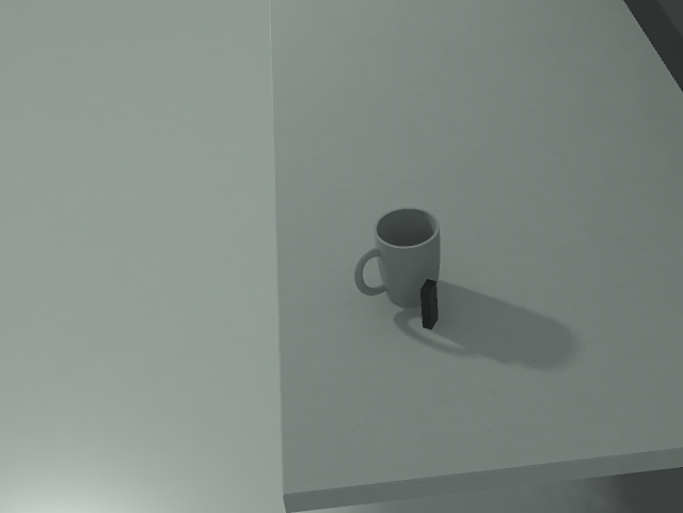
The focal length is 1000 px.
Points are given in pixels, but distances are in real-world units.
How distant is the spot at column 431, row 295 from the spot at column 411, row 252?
Roughly 0.05 metres.
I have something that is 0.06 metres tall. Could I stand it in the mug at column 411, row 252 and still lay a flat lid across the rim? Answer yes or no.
Yes.
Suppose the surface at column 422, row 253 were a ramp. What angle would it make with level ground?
Roughly 90 deg.
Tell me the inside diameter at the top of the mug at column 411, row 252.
Roughly 0.07 metres.
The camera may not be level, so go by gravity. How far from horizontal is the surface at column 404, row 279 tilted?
Roughly 87 deg.
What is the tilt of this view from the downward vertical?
Roughly 50 deg.
